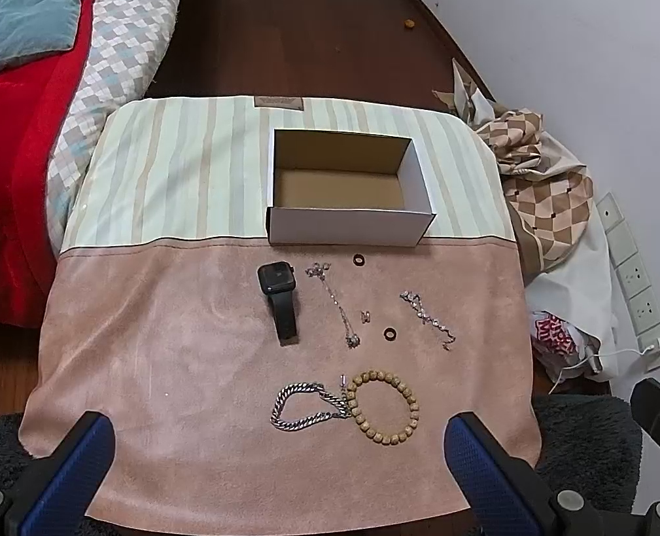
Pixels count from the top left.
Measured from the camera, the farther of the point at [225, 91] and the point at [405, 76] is the point at [405, 76].
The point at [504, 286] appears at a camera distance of 477 mm.
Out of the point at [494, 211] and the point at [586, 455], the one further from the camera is the point at [494, 211].
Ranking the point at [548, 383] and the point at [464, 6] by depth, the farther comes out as the point at [464, 6].
